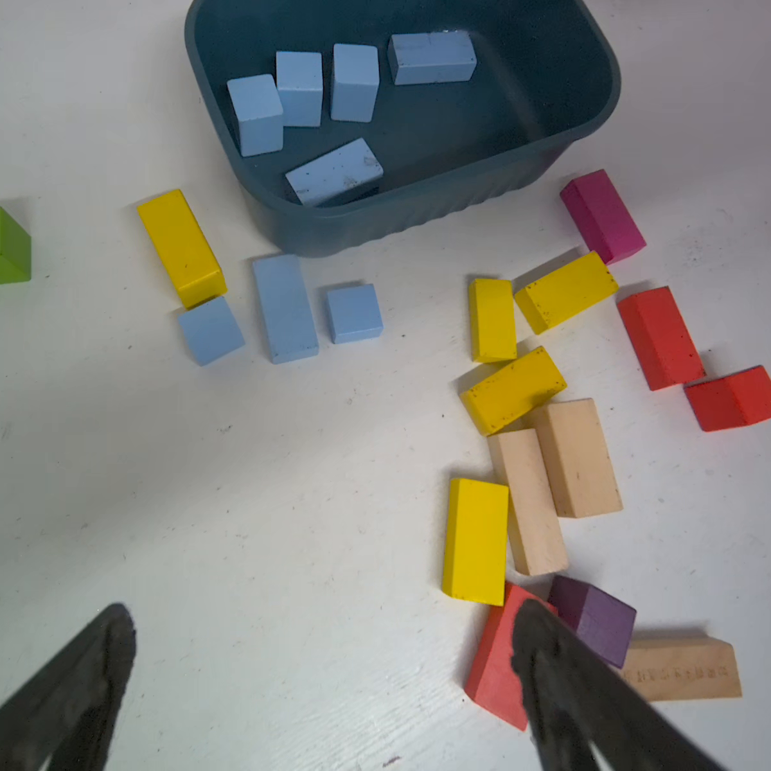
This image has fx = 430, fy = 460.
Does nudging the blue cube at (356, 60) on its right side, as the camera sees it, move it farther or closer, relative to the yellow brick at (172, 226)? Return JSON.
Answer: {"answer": "closer"}
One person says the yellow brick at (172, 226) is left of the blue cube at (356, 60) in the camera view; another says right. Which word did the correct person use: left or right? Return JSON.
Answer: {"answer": "left"}
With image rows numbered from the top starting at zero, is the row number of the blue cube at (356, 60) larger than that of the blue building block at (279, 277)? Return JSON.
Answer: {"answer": "no"}
